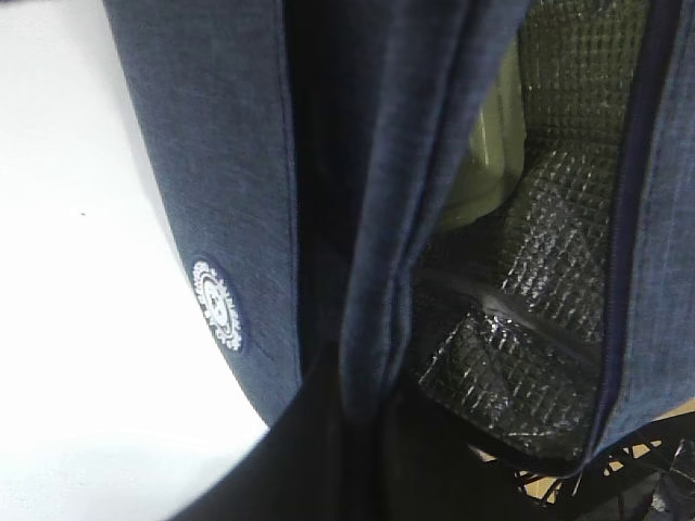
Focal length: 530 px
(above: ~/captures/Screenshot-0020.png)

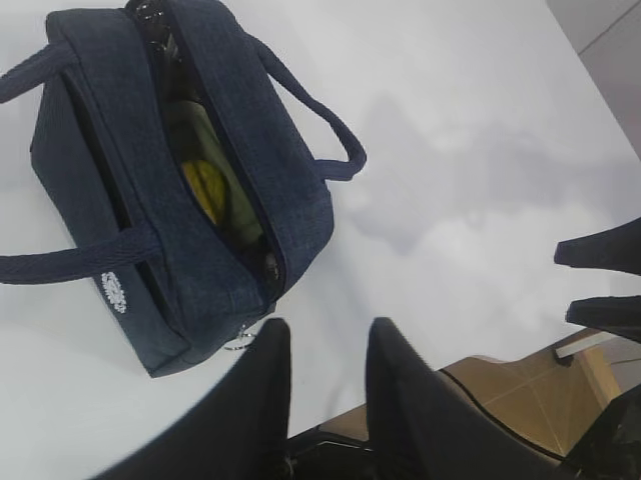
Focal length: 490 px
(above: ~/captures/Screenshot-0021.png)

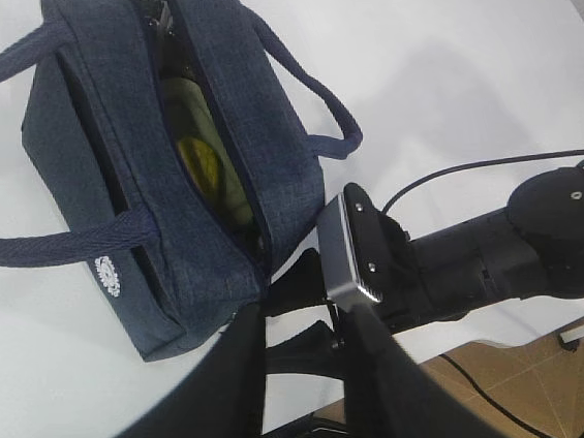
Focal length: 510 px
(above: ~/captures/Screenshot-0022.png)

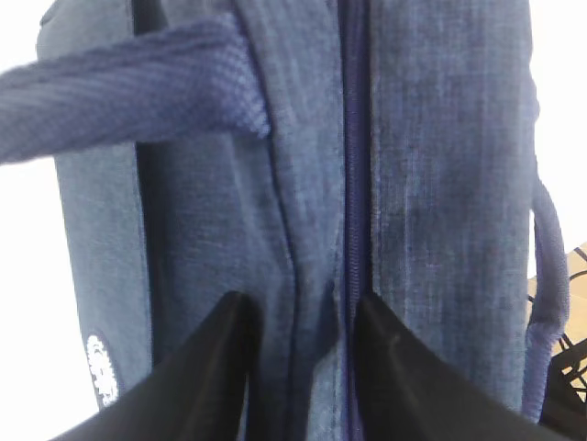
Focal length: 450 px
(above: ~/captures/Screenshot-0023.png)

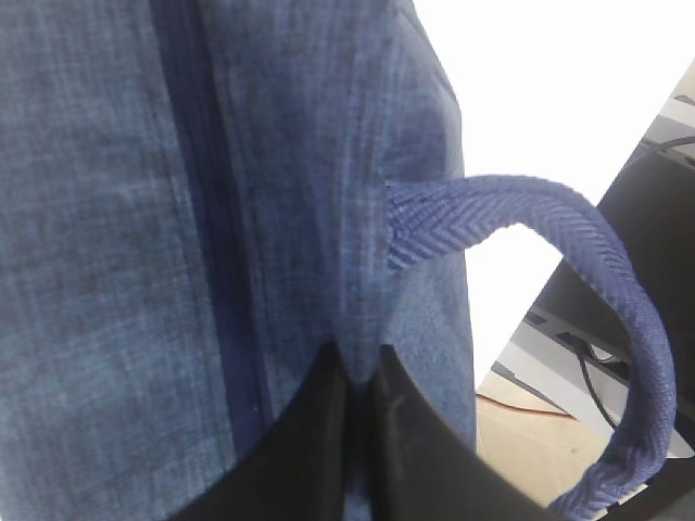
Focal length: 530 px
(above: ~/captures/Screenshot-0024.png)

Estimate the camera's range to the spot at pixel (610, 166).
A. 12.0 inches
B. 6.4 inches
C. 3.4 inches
A
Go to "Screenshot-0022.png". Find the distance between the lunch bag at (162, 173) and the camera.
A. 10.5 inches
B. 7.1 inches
A
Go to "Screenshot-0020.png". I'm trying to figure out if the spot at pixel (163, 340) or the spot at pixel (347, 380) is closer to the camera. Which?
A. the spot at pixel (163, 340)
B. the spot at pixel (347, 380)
B
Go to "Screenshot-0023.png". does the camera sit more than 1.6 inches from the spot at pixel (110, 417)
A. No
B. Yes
B
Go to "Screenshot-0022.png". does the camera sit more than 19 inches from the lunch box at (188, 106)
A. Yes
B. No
B
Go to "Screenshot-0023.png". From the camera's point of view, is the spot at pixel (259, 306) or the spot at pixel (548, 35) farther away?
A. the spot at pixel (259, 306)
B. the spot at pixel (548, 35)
B
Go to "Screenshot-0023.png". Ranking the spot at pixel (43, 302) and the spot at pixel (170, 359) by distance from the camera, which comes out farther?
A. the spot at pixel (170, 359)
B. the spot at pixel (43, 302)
B
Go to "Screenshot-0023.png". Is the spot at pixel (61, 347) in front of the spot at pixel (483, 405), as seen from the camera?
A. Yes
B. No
B
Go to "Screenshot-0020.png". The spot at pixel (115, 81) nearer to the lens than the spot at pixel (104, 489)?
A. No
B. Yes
B
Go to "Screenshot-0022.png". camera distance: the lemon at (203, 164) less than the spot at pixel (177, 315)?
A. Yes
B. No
B
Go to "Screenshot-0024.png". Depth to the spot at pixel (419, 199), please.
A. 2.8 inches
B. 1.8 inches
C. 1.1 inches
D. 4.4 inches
D
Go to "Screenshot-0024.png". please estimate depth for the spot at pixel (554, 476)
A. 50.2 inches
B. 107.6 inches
A
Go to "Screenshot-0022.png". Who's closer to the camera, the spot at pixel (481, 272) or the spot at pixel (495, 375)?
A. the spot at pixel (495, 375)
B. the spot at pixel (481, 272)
B
